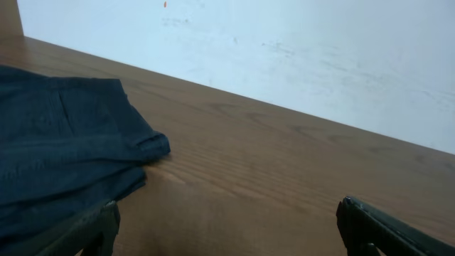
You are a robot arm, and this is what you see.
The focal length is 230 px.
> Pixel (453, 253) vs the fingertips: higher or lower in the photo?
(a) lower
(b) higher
a
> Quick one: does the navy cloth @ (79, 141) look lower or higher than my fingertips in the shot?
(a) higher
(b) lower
a
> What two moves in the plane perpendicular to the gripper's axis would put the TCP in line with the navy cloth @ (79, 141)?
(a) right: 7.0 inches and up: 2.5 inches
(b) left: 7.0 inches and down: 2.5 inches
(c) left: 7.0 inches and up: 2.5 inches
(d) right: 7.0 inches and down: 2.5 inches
b
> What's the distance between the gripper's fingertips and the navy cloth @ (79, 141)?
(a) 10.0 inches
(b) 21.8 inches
a
